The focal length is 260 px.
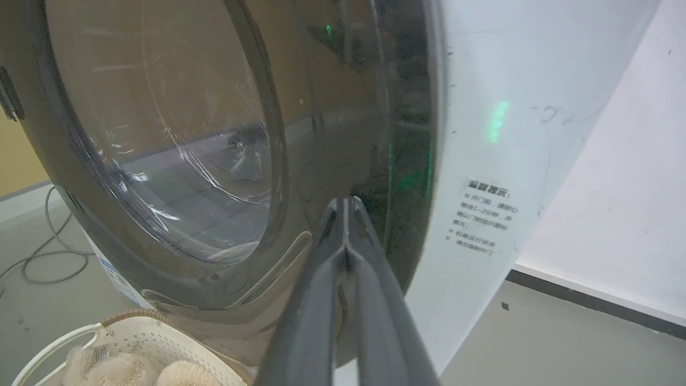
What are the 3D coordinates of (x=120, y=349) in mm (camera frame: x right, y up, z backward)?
(-335, -241, -384)

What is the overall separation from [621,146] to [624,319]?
1.677 ft

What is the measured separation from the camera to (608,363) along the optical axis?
1.859 feet

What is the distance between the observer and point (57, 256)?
64.6 cm

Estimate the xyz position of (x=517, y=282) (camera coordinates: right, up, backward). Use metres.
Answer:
(0.502, -0.260, -0.732)

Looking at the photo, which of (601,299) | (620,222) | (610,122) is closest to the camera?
(610,122)

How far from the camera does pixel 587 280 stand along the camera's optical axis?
665 millimetres

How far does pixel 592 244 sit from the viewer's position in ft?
2.039

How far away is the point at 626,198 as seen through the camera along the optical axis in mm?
553

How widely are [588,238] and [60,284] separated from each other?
126.3 cm

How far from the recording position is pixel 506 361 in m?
0.558

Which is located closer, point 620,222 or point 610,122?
point 610,122

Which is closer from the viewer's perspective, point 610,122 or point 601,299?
point 610,122

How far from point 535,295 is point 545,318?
72mm

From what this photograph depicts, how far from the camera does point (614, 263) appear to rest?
62.3 centimetres

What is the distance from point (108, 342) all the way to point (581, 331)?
39.43 inches

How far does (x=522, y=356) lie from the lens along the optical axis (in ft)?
1.864

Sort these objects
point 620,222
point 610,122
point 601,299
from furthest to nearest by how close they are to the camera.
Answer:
point 601,299 → point 620,222 → point 610,122

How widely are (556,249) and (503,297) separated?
0.604 feet

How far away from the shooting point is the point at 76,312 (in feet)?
1.750

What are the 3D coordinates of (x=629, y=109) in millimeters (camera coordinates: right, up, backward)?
(566, 160, -483)

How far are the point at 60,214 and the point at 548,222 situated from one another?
1382 mm
